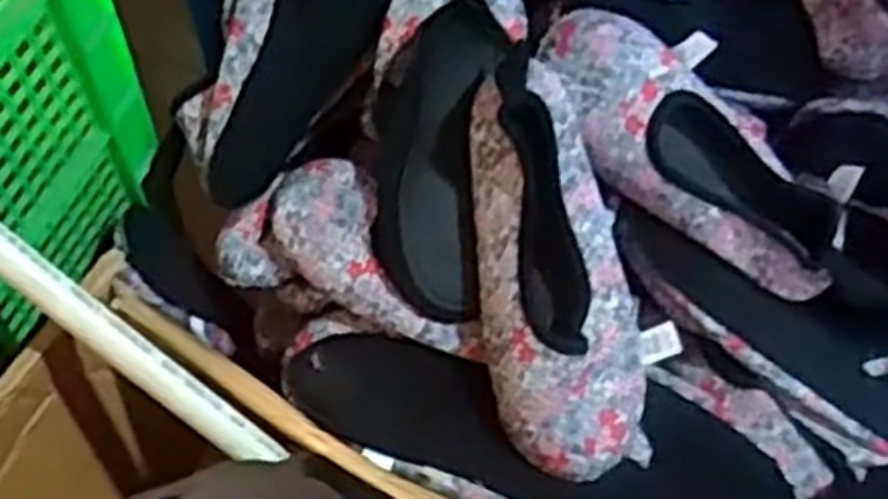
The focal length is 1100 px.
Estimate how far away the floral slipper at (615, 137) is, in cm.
73.2
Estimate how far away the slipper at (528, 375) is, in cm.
68.3
